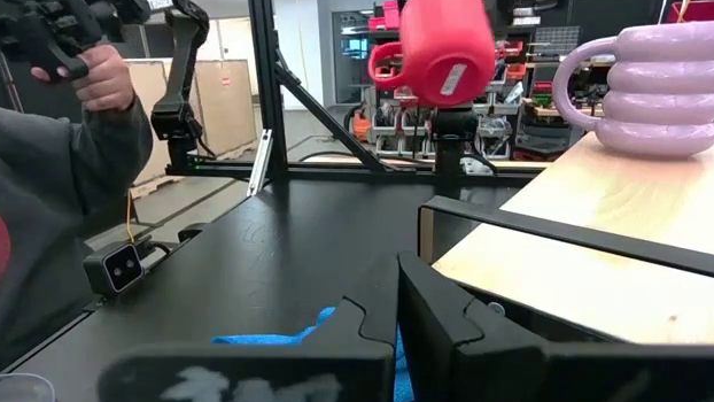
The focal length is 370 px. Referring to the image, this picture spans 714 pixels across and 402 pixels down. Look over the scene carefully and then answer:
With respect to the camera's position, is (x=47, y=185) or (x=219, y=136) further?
(x=219, y=136)

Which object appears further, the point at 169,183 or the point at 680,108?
the point at 169,183

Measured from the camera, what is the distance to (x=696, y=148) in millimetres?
306

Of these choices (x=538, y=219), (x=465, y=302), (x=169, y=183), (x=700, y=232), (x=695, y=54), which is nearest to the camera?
(x=465, y=302)

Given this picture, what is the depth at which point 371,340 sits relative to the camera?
58mm

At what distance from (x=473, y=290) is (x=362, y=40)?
4643 millimetres

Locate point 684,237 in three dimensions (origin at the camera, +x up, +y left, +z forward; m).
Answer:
(-0.020, -0.178, 0.199)

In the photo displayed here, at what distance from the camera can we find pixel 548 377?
35 millimetres

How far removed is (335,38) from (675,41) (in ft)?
14.850

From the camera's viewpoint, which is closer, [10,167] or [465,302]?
[465,302]

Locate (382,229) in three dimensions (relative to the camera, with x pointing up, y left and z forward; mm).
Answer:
(-42, -38, 549)

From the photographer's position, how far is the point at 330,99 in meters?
4.597

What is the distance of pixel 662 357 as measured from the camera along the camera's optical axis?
34mm

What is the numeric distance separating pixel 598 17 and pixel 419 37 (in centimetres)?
371.4

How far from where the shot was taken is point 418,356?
0.079 m

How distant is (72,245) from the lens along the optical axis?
478 mm

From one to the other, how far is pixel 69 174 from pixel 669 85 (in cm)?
67.5

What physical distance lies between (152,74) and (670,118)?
3.022 m

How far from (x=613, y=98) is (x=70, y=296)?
61.9 centimetres

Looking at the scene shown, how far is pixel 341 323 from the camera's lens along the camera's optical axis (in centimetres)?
6.3

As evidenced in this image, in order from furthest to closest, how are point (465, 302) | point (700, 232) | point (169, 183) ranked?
point (169, 183) → point (700, 232) → point (465, 302)

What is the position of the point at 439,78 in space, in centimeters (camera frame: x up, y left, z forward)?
(11.3, -7.6, 34.3)

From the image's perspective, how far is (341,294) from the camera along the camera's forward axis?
0.404m
